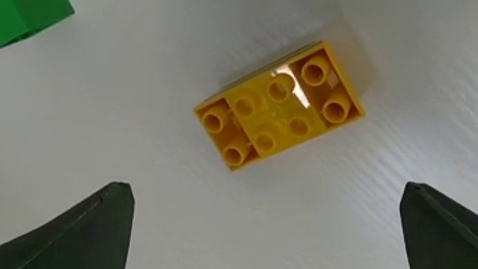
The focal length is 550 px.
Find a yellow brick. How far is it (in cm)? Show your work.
Location: (279, 106)
Endpoints: (259, 70), (296, 145)
Span in pixels = √((296 − 259)² + (145 − 70)²) = 84 px
Actual span ≈ 3.3 cm
Distance from the camera = focal length × actual span / span in pixels = 550 × 3.3 / 84 = 21.6 cm
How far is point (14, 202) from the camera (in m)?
0.304
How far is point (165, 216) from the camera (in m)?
0.275
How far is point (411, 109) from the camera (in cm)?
21.5
